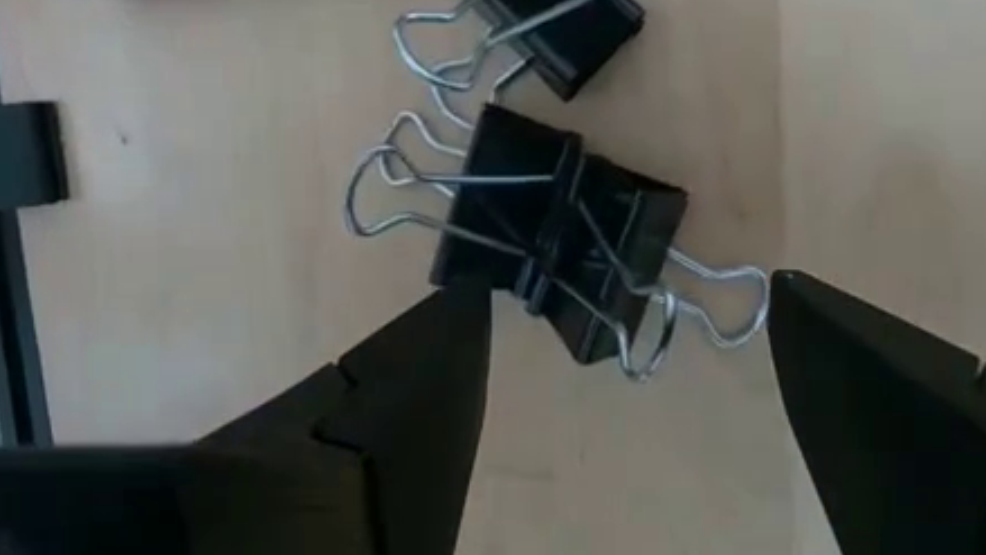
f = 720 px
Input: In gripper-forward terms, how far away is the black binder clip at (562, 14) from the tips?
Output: 2.9 cm
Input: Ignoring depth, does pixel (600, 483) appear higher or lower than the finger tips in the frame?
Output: Lower
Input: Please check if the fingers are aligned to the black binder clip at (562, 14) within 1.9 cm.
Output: No
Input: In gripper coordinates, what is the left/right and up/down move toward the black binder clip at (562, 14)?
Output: 1.0 cm to the left, then 3.8 cm up
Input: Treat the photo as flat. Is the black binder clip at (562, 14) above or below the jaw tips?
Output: Above
